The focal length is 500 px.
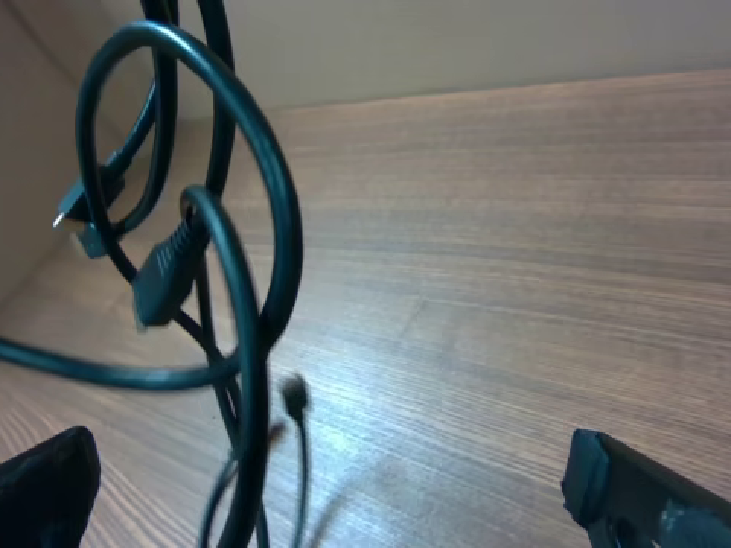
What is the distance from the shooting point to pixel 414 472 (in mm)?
303

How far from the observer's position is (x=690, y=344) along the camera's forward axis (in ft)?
0.96

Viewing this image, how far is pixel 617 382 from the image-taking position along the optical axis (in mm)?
294

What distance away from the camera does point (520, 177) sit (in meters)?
0.44

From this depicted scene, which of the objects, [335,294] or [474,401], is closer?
[474,401]

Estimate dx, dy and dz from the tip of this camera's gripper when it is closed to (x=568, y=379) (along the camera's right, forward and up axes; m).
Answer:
(0.128, 0.211, -0.030)

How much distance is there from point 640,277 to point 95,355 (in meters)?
0.51

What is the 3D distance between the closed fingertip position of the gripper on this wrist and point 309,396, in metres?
0.28

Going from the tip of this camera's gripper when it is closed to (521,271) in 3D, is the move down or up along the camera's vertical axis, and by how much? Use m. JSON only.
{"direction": "up", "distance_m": 0.036}

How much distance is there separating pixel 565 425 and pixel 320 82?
0.53 metres

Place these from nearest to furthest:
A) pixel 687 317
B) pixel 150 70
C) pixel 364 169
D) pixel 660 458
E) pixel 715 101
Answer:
pixel 660 458, pixel 687 317, pixel 715 101, pixel 364 169, pixel 150 70

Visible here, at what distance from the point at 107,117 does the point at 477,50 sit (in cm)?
59.0

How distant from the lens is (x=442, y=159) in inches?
19.55

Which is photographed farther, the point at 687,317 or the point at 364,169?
the point at 364,169

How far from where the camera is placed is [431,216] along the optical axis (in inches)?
17.60

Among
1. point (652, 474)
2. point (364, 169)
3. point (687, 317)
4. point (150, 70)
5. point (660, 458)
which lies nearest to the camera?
point (652, 474)

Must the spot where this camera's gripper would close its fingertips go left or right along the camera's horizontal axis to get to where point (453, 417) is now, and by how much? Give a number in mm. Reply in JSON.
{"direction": "right", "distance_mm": 61}

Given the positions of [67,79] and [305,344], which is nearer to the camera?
[305,344]

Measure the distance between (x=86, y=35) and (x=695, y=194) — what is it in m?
0.82

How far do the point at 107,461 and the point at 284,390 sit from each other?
0.17m

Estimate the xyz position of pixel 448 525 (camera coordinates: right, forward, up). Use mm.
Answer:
(46, 277, -141)

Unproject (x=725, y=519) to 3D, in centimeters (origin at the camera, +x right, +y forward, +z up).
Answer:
(4.5, 6.3, -3.1)

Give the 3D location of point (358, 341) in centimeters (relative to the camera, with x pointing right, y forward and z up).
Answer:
(-0.6, 38.7, -5.3)

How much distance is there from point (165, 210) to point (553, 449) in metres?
0.57

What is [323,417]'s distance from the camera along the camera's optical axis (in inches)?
13.90

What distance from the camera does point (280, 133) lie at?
2.220 feet

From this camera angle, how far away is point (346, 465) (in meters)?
0.32
